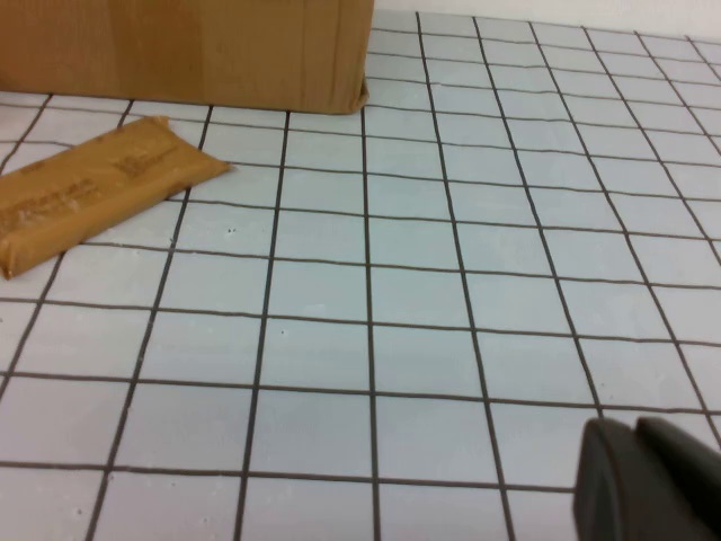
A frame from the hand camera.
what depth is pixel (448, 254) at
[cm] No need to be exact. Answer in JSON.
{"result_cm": 35}
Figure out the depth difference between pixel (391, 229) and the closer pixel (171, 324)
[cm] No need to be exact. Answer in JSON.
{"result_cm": 6}
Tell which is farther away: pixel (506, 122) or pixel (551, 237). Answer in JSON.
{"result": "pixel (506, 122)"}
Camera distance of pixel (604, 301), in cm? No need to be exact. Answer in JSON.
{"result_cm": 33}
